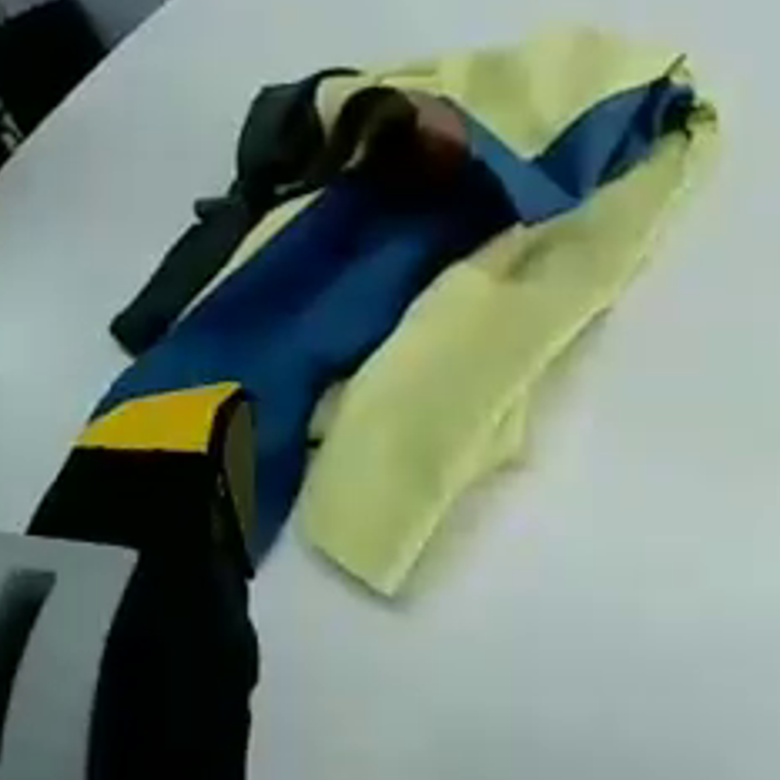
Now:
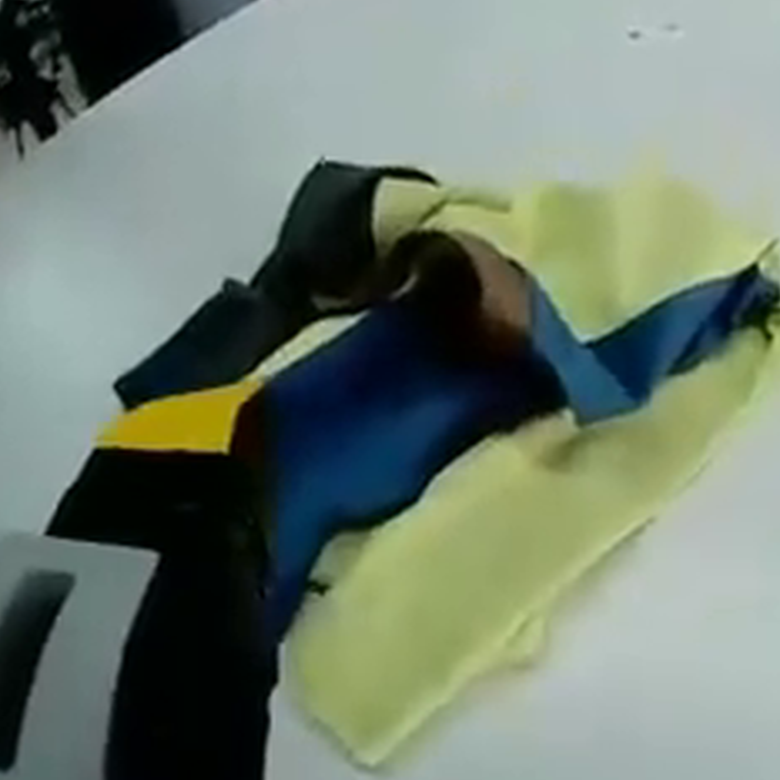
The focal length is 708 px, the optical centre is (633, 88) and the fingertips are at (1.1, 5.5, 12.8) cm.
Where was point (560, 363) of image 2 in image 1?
[503, 172]
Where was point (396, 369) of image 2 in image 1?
[358, 224]
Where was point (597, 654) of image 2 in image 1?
[577, 448]
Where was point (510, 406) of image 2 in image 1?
[465, 235]
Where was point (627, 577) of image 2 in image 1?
[594, 361]
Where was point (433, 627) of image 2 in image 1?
[421, 449]
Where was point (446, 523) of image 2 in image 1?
[421, 352]
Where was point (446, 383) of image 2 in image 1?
[404, 224]
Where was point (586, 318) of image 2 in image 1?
[521, 139]
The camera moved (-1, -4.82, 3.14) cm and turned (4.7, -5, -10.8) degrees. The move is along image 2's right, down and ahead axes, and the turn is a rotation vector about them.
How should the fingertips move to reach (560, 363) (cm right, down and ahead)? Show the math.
Same point in image 1: (503, 172)
Lens distortion: too large to triangulate
Depth by eye ≈ 21.5 cm
Right of the camera ≈ -2.3 cm
Down from the camera ≈ 8.8 cm
From the fingertips = (right, down, depth) − fingertips = (-2.3, 8.8, 21.5) − (1.1, 5.5, 12.8) = (-3.4, 3.3, 8.7) cm
Between the fingers? no
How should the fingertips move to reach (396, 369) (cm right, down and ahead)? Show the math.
Same point in image 1: (358, 224)
Lens distortion: too large to triangulate
Depth by eye ≈ 24.2 cm
Right of the camera ≈ -8.9 cm
Down from the camera ≈ 10.6 cm
From the fingertips = (right, down, depth) − fingertips = (-8.9, 10.6, 24.2) − (1.1, 5.5, 12.8) = (-10.0, 5.1, 11.4) cm
Between the fingers? no
